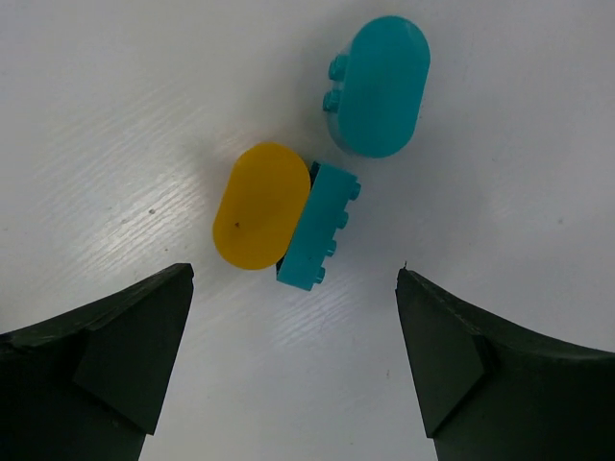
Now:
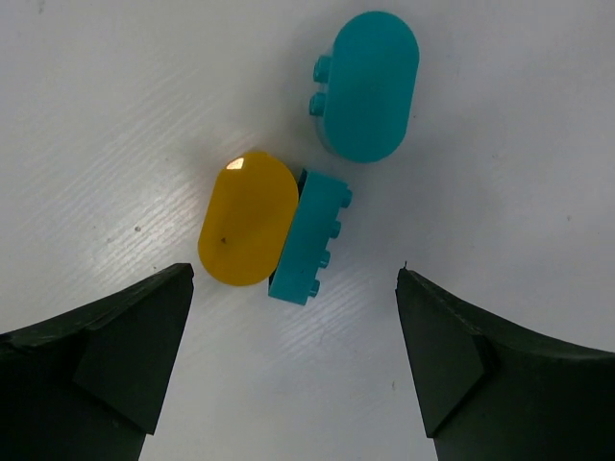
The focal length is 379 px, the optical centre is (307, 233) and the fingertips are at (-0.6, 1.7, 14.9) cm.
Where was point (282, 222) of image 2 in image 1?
[293, 210]
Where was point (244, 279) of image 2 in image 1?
[254, 264]
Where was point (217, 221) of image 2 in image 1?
[232, 206]
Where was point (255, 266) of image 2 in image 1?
[265, 251]
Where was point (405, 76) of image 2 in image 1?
[417, 77]
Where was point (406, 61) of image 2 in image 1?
[418, 64]
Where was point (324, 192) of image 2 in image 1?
[334, 184]
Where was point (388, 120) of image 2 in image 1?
[398, 118]
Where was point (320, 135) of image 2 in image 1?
[332, 130]
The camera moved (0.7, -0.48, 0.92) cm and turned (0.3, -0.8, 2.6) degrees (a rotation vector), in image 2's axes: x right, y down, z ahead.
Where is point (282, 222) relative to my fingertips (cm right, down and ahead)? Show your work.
Match in image 1: (293, 210)
Lens distortion: small
With the camera's turn undone = (293, 210) rotated by (-0.3, 0.8, -2.6) degrees = (297, 213)
Shift in x = 297 − 282 = 15 px
Pixels from centre = 297 − 307 = -10 px
Depth = (focal length × move right − pixels from centre × move ahead) ÷ shift = (379 × 0.7 − (-10) × 0.92) ÷ 15 = (265.3 − (-9.2)) ÷ 15 = 274.5 ÷ 15 = 18.3 cm
Right of the camera = (x − centre x) × depth ÷ focal length = (282 − 307) × 18.3 ÷ 379 = -1.2 cm
Down from the camera = (y − centre y) × depth ÷ focal length = (222 − 233) × 18.3 ÷ 379 = -0.5 cm
From the fingertips = (right, down, depth) − fingertips = (-1.2, -0.5, 18.3) − (-0.6, 1.7, 14.9) = (-0.6, -2.2, 3.4) cm
If I closed now, would that point be between the fingertips? no
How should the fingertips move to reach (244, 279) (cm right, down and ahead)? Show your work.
Match in image 1: (254, 264)
Lens distortion: small
With the camera's turn undone = (254, 264) rotated by (-0.3, 0.8, -2.6) degrees = (261, 268)
Shift in x = 261 − 244 = 17 px
Pixels from centre = 261 − 307 = -46 px
Depth = (focal length × move right − pixels from centre × move ahead) ÷ shift = (379 × 0.7 − (-46) × 0.92) ÷ 17 = (265.3 − (-42.32)) ÷ 17 = 307.62 ÷ 17 = 18.1 cm
Right of the camera = (x − centre x) × depth ÷ focal length = (244 − 307) × 18.1 ÷ 379 = -3.0 cm
Down from the camera = (y − centre y) × depth ÷ focal length = (279 − 233) × 18.1 ÷ 379 = 2.2 cm
From the fingertips = (right, down, depth) − fingertips = (-3.0, 2.2, 18.1) − (-0.6, 1.7, 14.9) = (-2.4, 0.5, 3.2) cm
If I closed now, would that point be between the fingertips? no
